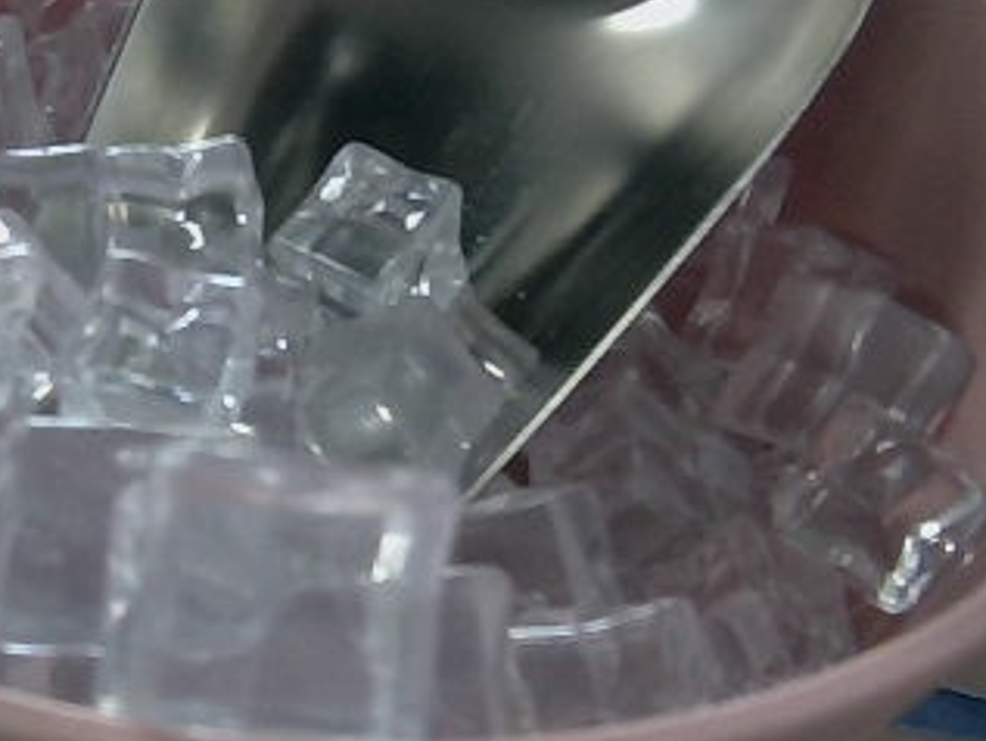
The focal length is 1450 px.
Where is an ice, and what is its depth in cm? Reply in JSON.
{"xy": [275, 574], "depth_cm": 12.5}
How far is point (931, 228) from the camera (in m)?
0.21
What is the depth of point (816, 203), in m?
0.22
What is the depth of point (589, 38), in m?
0.20
